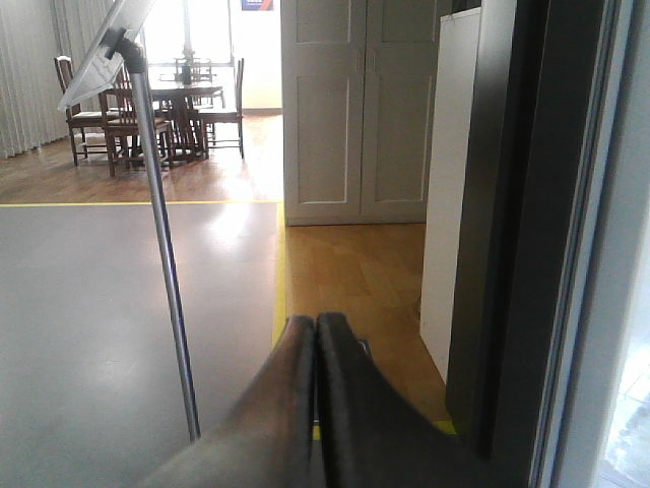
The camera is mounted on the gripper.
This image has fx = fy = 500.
Estimate how far from the lens point column 90, row 313 is. Give it in feet. Reply in plain English. Maybe 7.4 ft.
Find the distance between the pole at column 163, row 254 and the camera. Give it in feet. Reply in plain English. Approximately 3.3 ft.
Point column 435, row 166 vs point column 130, row 339: is the first one nearer the camera? (yes/no) yes
